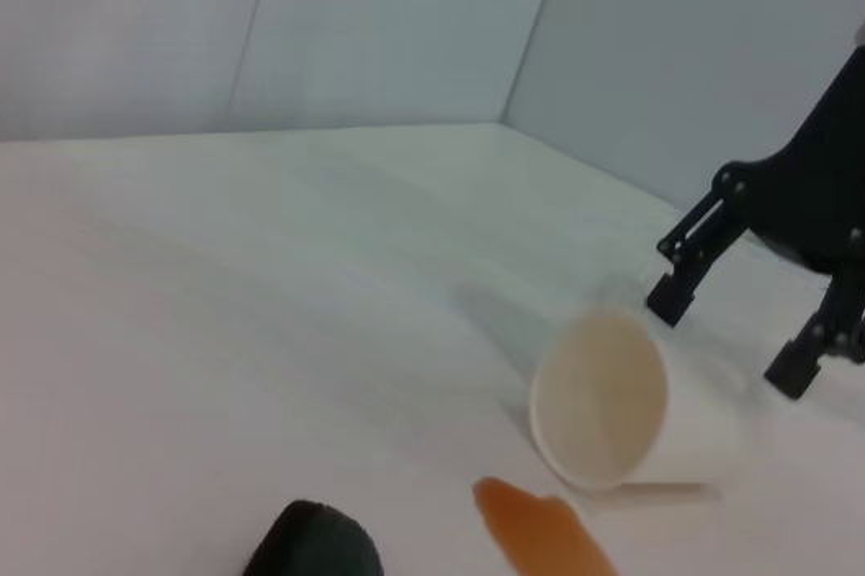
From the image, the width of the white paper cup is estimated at 8.5 centimeters.
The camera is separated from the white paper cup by 40.9 centimeters.
